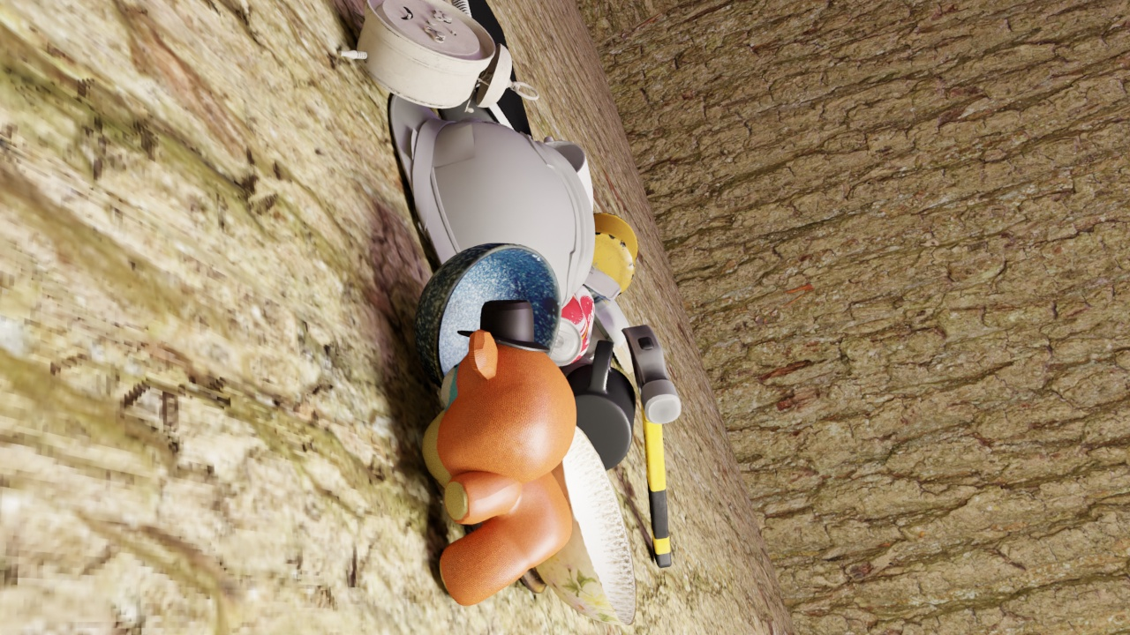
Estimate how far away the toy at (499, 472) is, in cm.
48.7
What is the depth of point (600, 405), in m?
0.72
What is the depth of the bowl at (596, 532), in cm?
58.4
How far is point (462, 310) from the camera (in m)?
0.52
